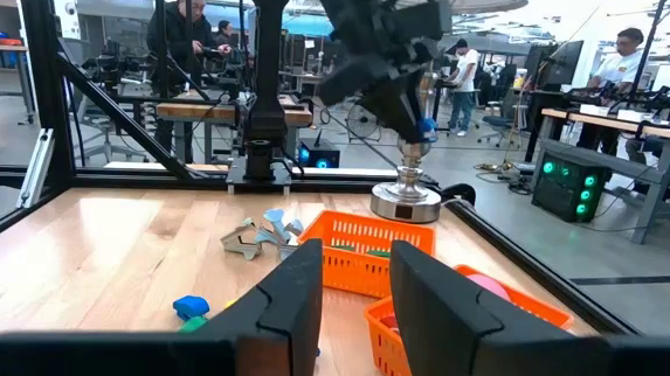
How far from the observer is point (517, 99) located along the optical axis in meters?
4.258

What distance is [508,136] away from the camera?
15.127ft

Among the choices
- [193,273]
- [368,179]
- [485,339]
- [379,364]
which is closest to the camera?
[485,339]

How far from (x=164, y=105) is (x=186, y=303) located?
1294 mm

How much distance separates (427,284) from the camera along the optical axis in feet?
0.256

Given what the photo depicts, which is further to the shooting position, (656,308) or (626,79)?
(626,79)

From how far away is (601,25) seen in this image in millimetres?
3700

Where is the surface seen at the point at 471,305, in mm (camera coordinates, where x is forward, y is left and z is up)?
(68, -24, -21)

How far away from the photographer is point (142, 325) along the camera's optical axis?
0.351 m

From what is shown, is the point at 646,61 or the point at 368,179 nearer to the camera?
the point at 368,179

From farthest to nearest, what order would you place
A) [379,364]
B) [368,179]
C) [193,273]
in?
[368,179] > [193,273] > [379,364]

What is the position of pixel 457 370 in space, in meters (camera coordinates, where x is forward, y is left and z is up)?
(0.065, -0.021, -0.032)

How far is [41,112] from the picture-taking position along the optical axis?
0.638 metres

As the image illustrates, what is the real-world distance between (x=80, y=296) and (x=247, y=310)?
0.415 m

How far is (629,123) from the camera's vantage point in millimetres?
2369

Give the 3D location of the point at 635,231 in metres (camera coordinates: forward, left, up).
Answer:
(2.865, -2.244, -0.328)

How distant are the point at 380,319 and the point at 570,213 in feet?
10.834

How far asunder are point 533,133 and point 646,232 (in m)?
1.434

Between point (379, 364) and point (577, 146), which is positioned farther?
point (577, 146)

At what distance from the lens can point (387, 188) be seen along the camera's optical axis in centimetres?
69.9

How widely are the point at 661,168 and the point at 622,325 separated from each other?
125.87 inches

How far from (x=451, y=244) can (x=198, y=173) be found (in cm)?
49.4

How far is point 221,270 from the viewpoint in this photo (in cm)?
45.7
